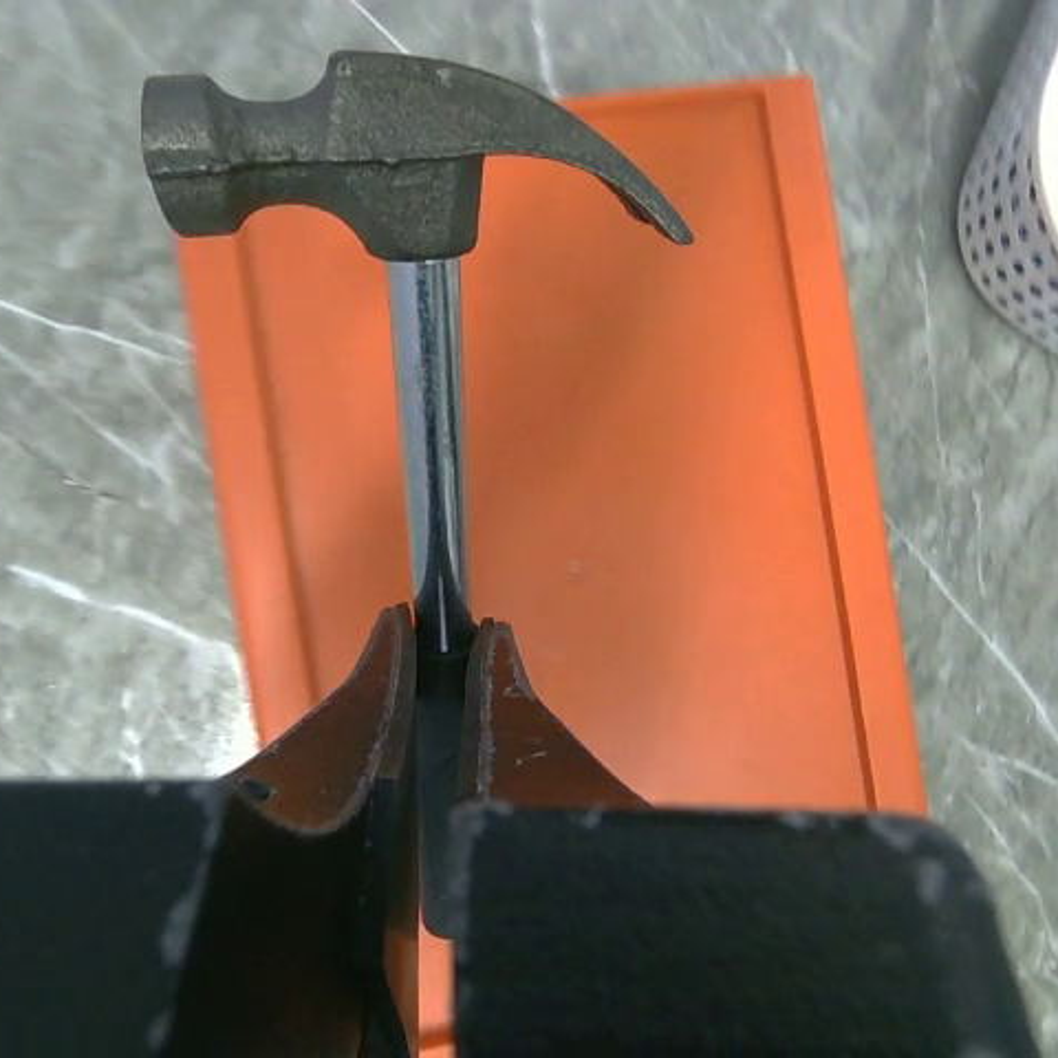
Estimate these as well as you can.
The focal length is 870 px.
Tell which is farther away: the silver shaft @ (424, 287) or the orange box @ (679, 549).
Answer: The orange box
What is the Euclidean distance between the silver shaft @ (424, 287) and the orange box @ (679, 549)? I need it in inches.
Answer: 4.9 inches
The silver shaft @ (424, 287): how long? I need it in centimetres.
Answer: 5.6 centimetres
